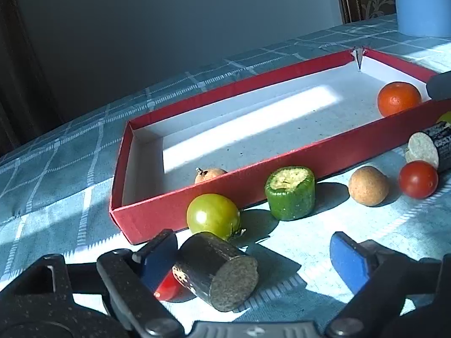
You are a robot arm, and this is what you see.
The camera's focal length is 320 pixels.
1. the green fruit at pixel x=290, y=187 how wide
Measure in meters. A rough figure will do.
0.03 meters
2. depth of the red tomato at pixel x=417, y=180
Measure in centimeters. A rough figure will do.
18 centimeters
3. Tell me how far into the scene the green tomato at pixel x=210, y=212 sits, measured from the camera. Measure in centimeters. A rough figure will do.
18 centimeters
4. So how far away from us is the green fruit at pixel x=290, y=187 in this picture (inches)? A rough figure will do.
8 inches
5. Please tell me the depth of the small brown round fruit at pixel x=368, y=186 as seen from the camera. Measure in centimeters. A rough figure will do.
19 centimeters
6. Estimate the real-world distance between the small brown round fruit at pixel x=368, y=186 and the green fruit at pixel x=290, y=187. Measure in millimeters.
49 millimeters
